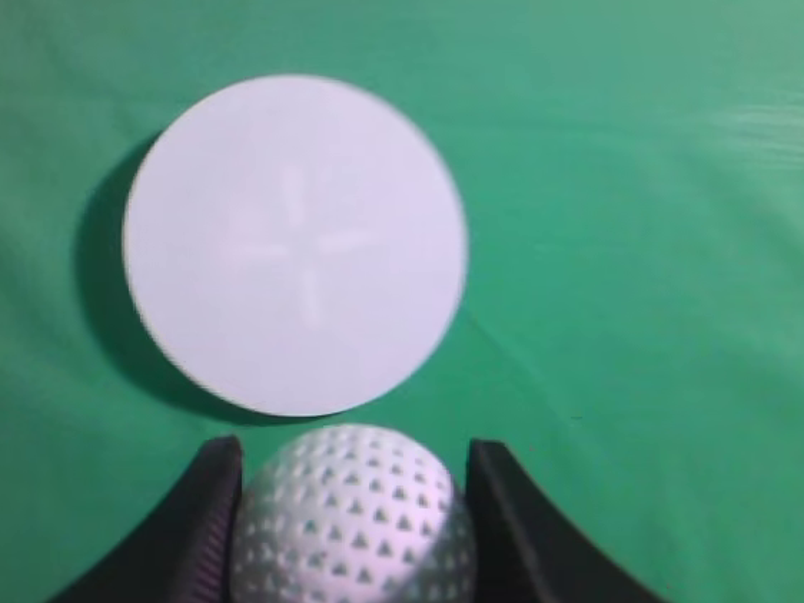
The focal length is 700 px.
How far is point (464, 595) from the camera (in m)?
0.100
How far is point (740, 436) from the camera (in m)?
0.258
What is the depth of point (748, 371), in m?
0.259
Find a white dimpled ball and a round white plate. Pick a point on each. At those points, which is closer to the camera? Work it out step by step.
White dimpled ball: at (354, 553), depth ≈ 9.6 cm
Round white plate: at (296, 244), depth ≈ 25.2 cm
Compare the depths: 9.6 < 25.2
Closer: white dimpled ball
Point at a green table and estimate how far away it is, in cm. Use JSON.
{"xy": [661, 280], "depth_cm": 26.1}
